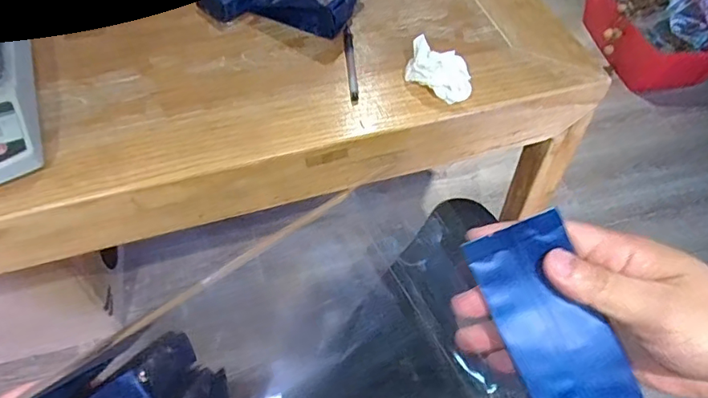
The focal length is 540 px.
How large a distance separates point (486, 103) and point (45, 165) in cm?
48.4

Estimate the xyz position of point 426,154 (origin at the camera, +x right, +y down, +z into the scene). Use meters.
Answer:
(0.088, -0.054, 0.650)

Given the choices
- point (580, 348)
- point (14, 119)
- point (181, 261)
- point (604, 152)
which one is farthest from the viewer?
point (604, 152)

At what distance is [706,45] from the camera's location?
1714 millimetres

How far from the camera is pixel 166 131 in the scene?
59.0 centimetres

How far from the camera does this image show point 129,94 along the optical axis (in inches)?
24.57

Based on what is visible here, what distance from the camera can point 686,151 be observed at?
1.682 m

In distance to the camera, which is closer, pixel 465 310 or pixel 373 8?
pixel 465 310

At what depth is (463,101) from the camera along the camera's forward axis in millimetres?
619

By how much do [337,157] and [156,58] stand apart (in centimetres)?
26.6

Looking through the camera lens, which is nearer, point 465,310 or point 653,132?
point 465,310

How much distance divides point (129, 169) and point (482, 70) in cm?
42.3

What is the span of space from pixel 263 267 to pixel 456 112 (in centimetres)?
79.1

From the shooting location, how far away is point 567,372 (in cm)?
29.0

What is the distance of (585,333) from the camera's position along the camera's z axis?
0.950ft

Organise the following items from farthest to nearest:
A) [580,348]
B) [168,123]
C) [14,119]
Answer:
[168,123]
[14,119]
[580,348]

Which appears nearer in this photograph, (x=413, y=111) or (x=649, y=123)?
(x=413, y=111)

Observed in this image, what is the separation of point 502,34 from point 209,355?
85.3 centimetres

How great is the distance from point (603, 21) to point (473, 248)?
1.855m

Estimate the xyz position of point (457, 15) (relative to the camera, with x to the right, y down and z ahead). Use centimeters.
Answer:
(14.0, -24.8, 72.7)

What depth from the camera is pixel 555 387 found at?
29.1cm

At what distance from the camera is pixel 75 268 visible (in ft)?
3.173

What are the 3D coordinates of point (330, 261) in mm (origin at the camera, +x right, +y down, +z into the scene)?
(-63, 168, 1430)
